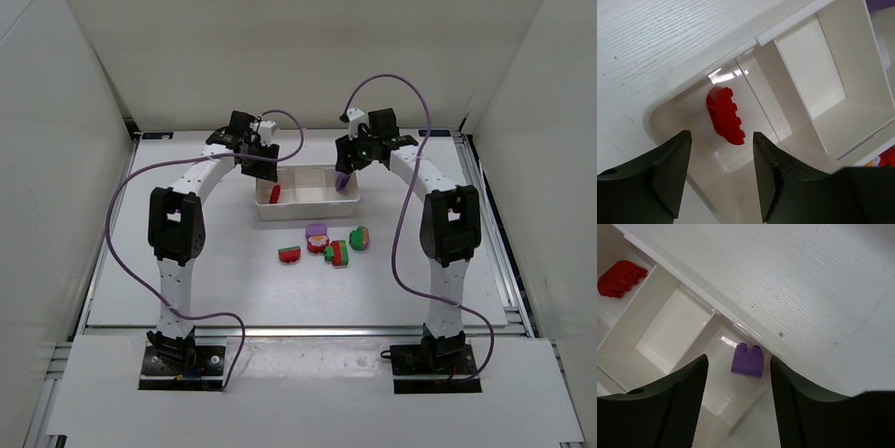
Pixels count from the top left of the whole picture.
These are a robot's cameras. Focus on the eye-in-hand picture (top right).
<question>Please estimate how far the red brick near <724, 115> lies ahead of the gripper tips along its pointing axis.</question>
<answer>4.3 cm</answer>
